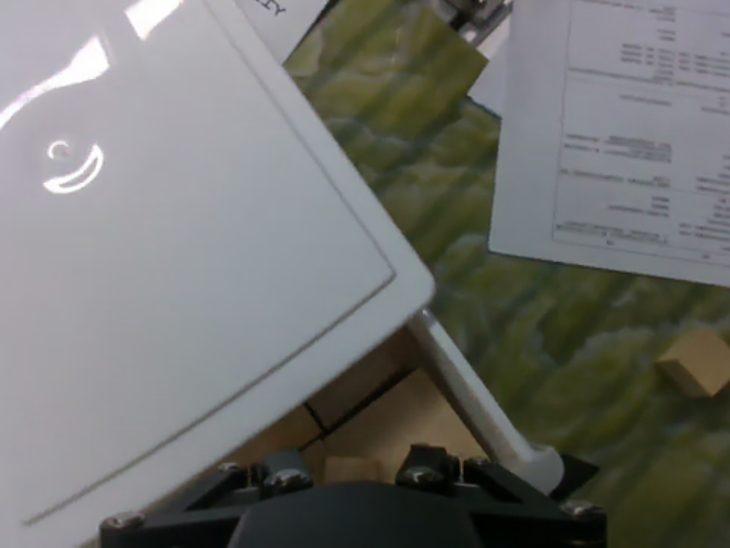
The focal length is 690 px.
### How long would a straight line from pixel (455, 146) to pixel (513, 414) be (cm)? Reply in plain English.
I get 18 cm.

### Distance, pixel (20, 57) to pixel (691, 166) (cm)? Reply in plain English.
Roughly 41 cm.

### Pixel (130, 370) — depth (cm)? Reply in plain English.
The camera is 23 cm from pixel (130, 370).

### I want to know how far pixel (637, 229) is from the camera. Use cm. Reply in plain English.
Approximately 46 cm.

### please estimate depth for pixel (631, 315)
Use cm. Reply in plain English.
44 cm or so.

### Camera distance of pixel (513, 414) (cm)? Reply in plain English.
It's roughly 43 cm from the lens.

